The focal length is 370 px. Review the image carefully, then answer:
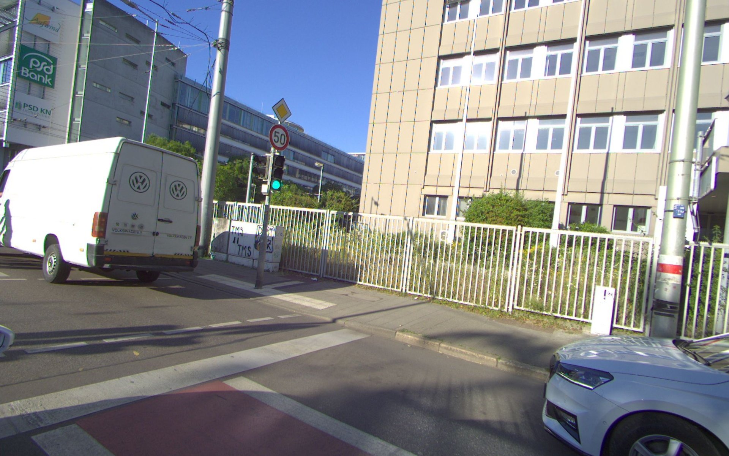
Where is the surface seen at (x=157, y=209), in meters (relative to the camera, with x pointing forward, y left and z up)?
(6.58, 3.67, 0.48)

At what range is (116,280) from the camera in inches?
301

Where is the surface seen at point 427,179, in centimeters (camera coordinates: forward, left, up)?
(2744, -452, 409)

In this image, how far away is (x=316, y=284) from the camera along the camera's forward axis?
32.9 feet

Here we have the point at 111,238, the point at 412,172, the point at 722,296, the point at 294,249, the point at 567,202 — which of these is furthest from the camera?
the point at 412,172

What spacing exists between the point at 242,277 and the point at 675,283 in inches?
363

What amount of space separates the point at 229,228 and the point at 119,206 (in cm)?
628

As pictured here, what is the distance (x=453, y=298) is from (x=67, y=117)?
2299 inches

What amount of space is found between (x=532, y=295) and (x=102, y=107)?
55906 millimetres

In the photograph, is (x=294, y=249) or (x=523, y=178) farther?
(x=523, y=178)

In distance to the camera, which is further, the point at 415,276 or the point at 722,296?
the point at 415,276

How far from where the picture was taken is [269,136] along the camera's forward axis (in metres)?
8.26

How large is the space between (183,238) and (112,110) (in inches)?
2076

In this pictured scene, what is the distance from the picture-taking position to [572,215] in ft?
87.9

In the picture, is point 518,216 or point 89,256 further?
point 518,216

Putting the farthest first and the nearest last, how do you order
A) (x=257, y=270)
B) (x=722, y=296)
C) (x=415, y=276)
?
(x=257, y=270) → (x=415, y=276) → (x=722, y=296)

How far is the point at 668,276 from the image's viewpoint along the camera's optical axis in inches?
251

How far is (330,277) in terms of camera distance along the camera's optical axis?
11.0 metres

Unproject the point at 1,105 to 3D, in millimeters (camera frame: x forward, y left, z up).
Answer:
(45595, 44339, 15518)

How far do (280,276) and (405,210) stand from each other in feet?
61.1

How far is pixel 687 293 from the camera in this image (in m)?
7.05

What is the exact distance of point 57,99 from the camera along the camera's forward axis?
1850 inches

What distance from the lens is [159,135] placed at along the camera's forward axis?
55.2m
